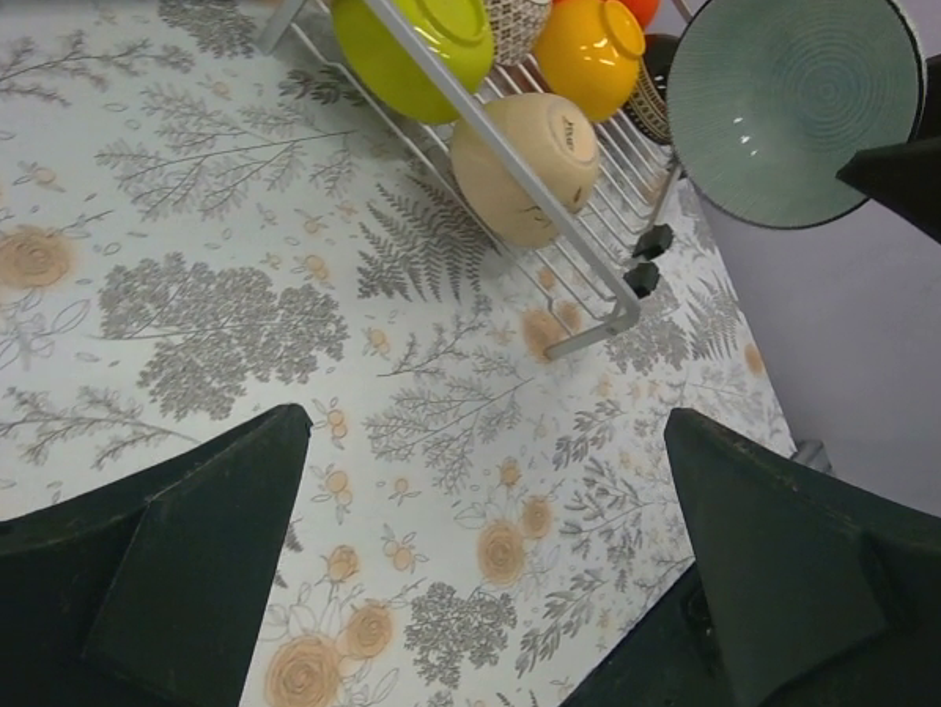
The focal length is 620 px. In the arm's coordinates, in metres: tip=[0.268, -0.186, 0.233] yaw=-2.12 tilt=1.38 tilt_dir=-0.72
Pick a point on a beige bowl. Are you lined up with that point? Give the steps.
Beige bowl: pixel (546, 128)
Going straight down, the gripper lands at: (195, 523)
Gap right in the picture ≈ 0.126 m
Gap up in the picture ≈ 0.241 m
Picture right, in the arm's axes = (cos(yaw), sin(yaw)) = (cos(-2.12), sin(-2.12)) = (-0.522, -0.853)
Picture up, in the arm's axes = (-sin(yaw), cos(yaw)) = (0.853, -0.522)
Move = gap right * picture right + gap up * picture up = 0.126 * (-0.522, -0.853) + 0.241 * (0.853, -0.522) = (0.140, -0.233) m
New position = tip + move = (0.268, -0.186) + (0.140, -0.233) = (0.408, -0.419) m
Distance to move = sqrt(0.140^2 + (-0.233)^2) = 0.272 m
Lined up (within 0.02 m)? 0.272 >= 0.02, so no
